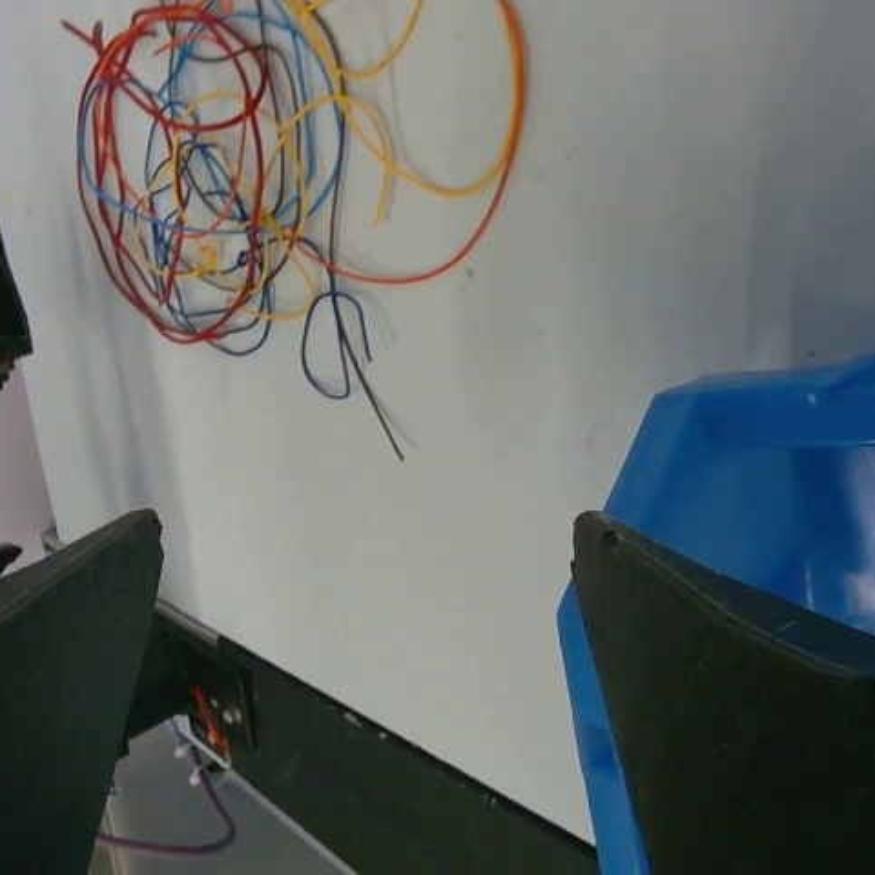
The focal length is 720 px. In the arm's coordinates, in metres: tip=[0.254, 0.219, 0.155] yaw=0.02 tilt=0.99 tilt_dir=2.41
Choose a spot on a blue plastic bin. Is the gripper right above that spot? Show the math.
Blue plastic bin: pixel (797, 482)
Spot straight below the gripper: (672, 414)
Offset right in the picture ≈ 0.044 m
Offset up in the picture ≈ -0.010 m
Picture right, in the arm's axes = (cos(yaw), sin(yaw)) = (cos(0.02), sin(0.02)) = (1.000, 0.020)
Picture up, in the arm's axes = (-sin(yaw), cos(yaw)) = (-0.020, 1.000)
Move = offset right × picture right + offset up × picture up = 0.044 × (1.000, 0.020) + (-0.010) × (-0.020, 1.000) = (0.044, -0.009) m
Goal = tip + move = (0.254, 0.219) + (0.044, -0.009) = (0.298, 0.210) m
Length of the move = √(0.044² + (-0.009)²) = 0.045 m
Lined up (within 0.02 m)? 0.045 ≥ 0.02, so no
